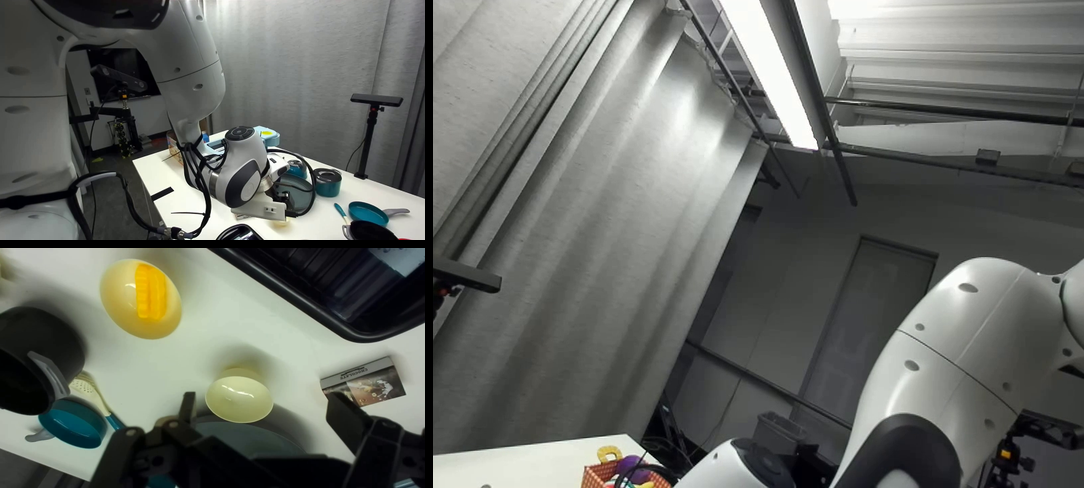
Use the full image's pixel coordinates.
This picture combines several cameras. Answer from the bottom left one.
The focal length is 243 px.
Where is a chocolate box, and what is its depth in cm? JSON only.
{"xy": [371, 381], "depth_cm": 25.1}
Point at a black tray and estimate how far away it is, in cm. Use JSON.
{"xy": [292, 296], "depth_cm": 20.9}
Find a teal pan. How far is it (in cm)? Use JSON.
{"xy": [74, 423], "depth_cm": 46.7}
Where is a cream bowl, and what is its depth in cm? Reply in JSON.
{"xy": [116, 305], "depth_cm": 25.2}
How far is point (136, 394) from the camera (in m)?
0.38
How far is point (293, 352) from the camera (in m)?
0.28
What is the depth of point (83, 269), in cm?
25.7
